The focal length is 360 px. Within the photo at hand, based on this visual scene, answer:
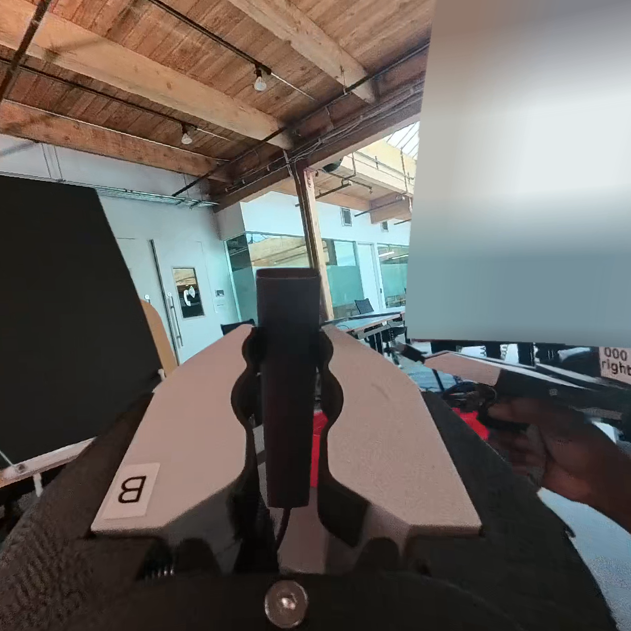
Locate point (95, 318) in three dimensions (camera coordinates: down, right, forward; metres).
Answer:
(0.012, -0.360, 0.562)

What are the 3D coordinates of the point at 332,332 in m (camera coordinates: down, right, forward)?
(0.008, 0.005, 0.127)

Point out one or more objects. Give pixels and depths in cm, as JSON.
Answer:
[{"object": "black board", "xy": [10, 318], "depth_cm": 47.6}, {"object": "hub", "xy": [286, 392], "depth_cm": 13.3}]

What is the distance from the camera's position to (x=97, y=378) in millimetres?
522

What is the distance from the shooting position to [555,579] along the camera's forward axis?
0.05 meters

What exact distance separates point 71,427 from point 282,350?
0.50 meters

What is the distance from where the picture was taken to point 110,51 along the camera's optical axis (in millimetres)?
3167

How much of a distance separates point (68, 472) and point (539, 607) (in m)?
0.09

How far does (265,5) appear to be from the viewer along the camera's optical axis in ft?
9.72

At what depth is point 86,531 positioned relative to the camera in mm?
57

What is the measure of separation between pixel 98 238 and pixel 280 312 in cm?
64.5

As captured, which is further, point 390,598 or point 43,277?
point 43,277

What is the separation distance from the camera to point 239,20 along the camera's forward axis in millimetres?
3324

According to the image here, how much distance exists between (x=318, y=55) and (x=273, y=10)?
606 mm

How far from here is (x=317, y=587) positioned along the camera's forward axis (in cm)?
4.7

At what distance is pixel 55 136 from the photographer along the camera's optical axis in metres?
3.86
